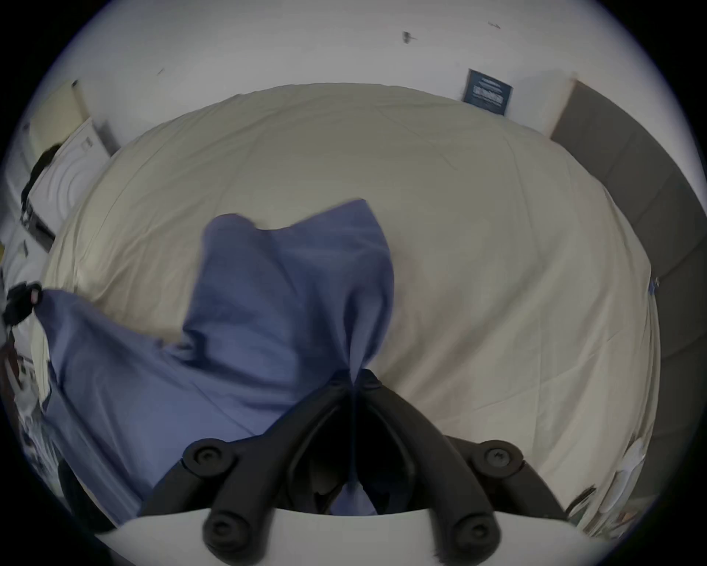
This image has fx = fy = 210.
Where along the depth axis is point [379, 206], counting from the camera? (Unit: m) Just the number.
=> 0.163
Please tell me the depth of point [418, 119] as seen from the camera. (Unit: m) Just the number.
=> 0.265
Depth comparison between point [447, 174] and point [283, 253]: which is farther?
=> point [447, 174]
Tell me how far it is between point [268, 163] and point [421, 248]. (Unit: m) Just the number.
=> 0.184
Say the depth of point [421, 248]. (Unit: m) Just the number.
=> 0.146
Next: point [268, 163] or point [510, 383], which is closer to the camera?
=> point [510, 383]
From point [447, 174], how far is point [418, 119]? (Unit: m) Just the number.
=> 0.172
